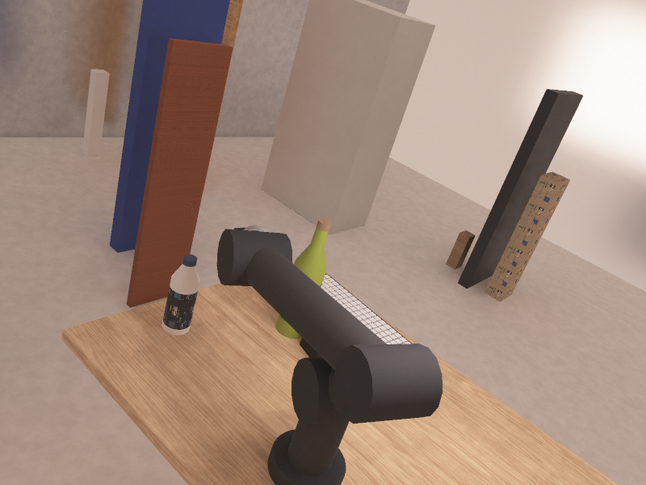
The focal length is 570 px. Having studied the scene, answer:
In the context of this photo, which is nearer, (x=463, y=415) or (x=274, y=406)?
(x=274, y=406)

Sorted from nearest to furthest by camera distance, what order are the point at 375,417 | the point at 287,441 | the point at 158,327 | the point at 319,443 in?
the point at 375,417 < the point at 319,443 < the point at 287,441 < the point at 158,327

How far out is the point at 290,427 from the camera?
1.111 meters

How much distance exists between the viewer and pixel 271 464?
98.8cm

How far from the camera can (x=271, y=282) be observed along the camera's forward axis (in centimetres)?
97.2

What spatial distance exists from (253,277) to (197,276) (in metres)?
0.257

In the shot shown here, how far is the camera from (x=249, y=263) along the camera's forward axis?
1025 mm

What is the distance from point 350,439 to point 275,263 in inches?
15.75

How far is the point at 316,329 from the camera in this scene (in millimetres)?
873

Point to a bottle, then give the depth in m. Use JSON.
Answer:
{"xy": [182, 297], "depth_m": 1.211}

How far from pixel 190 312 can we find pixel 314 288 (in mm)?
420

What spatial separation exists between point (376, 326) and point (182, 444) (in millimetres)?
633

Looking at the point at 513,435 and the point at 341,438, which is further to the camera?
the point at 513,435

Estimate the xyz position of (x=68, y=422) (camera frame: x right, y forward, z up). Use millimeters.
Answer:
(-945, 2113, -666)

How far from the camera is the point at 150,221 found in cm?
261.3

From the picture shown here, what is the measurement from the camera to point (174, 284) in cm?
120.2

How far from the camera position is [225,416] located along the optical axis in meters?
1.088

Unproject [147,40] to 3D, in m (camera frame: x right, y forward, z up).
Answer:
(-0.828, 2.686, 0.950)
